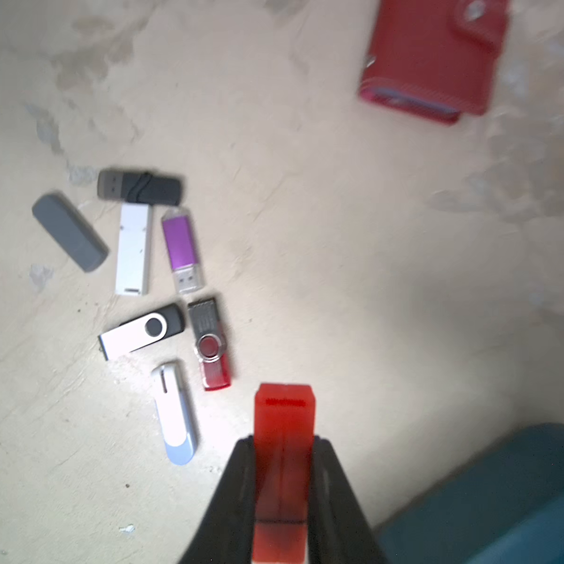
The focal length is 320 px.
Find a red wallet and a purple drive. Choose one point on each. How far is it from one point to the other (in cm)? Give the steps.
Red wallet: at (436, 42), depth: about 20.0 cm
Purple drive: at (176, 226), depth: about 21.1 cm
Gap in the image plane: about 19.9 cm
Depth gap = 21.1 - 20.0 = 1.1 cm
Total distance = sqrt(gap in the image plane^2 + depth gap^2) = sqrt(19.9^2 + 1.1^2) = 19.9 cm
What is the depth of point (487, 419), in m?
0.21
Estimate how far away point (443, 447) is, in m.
0.21
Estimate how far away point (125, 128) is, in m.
0.22
